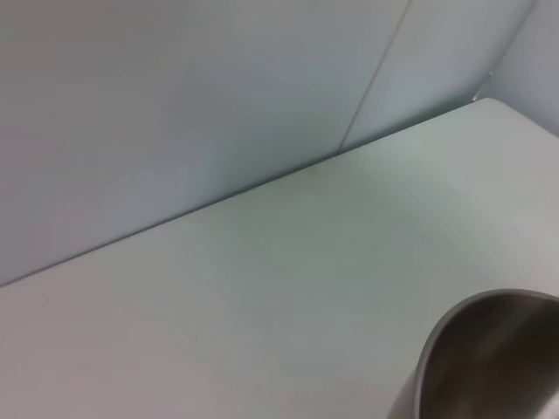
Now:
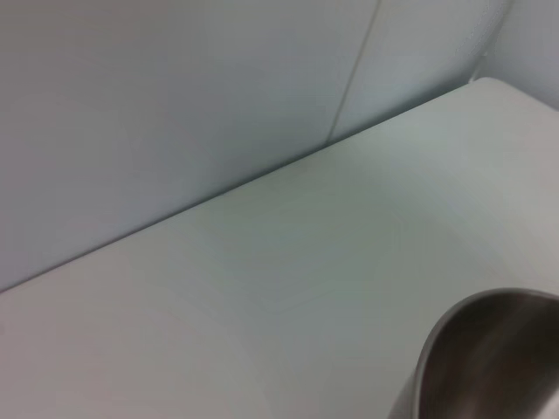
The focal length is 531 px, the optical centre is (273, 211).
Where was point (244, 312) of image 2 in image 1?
[261, 300]
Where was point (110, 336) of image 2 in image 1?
[144, 312]
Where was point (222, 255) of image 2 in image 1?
[242, 247]
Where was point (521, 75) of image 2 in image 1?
[524, 97]
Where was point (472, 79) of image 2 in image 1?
[476, 98]
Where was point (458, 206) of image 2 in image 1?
[458, 217]
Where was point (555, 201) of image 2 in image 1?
[547, 218]
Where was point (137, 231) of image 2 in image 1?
[167, 221]
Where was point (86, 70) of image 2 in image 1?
[145, 76]
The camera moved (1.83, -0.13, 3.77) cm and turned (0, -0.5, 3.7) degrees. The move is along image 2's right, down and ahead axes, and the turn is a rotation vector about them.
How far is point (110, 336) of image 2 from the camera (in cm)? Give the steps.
Same point in image 1: (144, 312)
Lens distortion: small
Without the rotation = (144, 312) rotated by (0, 0.5, -3.7) degrees = (156, 320)
Shift in x = 156 − 110 = 46 px
Pixels from centre = 156 − 273 = -117 px
Depth = (focal length × move right − pixels from centre × move ahead) ÷ shift = (531 × 1.83 − (-117) × 3.77) ÷ 46 = (971.73 − (-441.09)) ÷ 46 = 1412.82 ÷ 46 = 30.7 cm
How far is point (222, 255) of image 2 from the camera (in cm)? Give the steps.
Same point in image 1: (242, 247)
Lens distortion: small
Without the rotation = (242, 247) rotated by (0, 0.5, -3.7) degrees = (249, 249)
Shift in x = 249 − 222 = 27 px
Pixels from centre = 249 − 273 = -24 px
Depth = (focal length × move right − pixels from centre × move ahead) ÷ shift = (531 × 1.83 − (-24) × 3.77) ÷ 27 = (971.73 − (-90.48)) ÷ 27 = 1062.21 ÷ 27 = 39.3 cm
